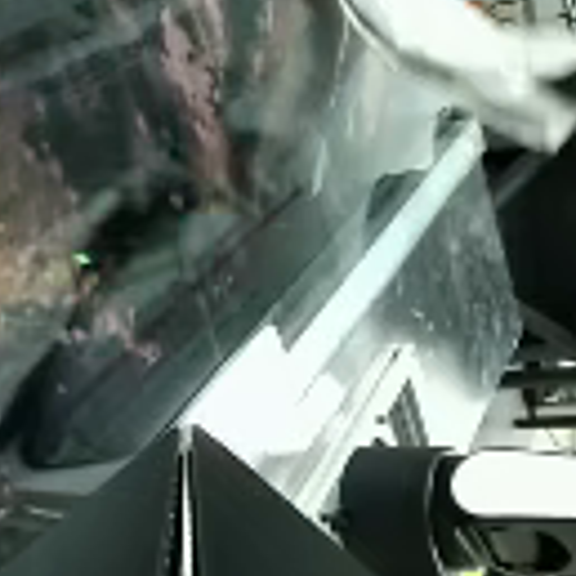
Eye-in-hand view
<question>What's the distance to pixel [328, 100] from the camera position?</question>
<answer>Depth: 88.4cm.</answer>
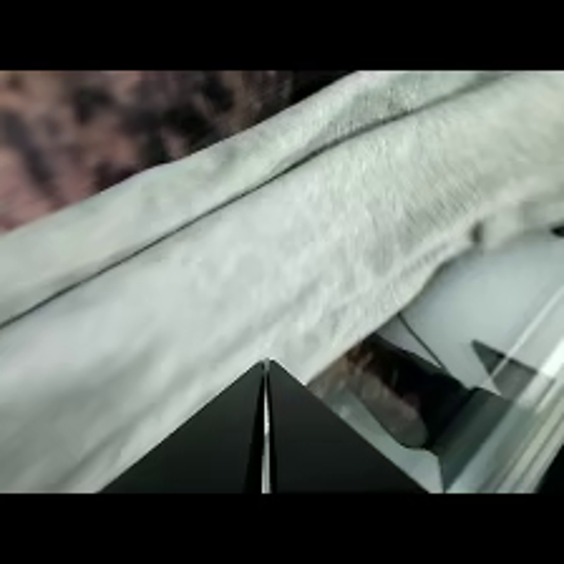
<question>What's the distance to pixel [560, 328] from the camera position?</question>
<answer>Depth: 54.2cm.</answer>
